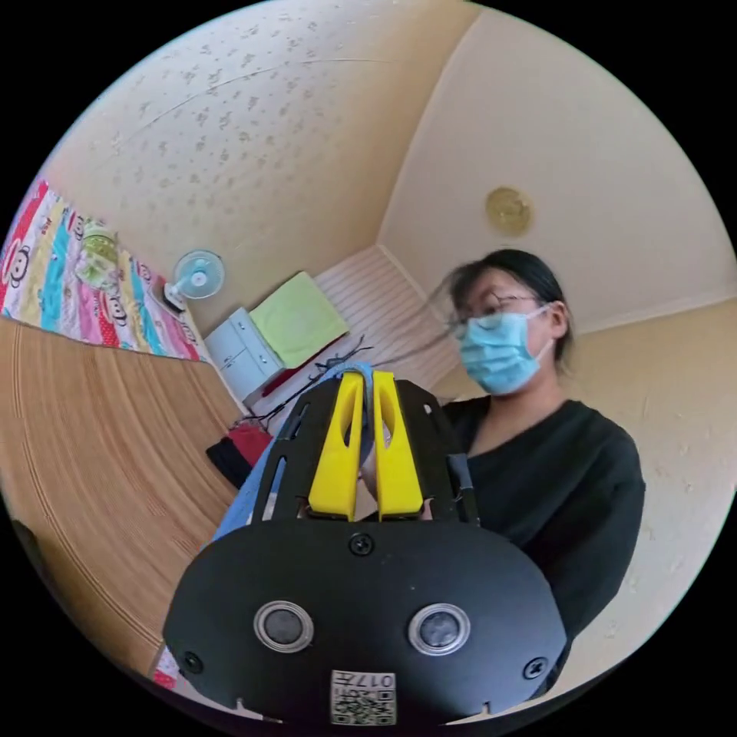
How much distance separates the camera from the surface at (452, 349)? roughly 9.6 feet
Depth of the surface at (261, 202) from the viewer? roughly 3.7 feet
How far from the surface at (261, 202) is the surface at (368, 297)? roughly 5.8 feet
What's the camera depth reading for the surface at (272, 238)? roughly 5.0 feet
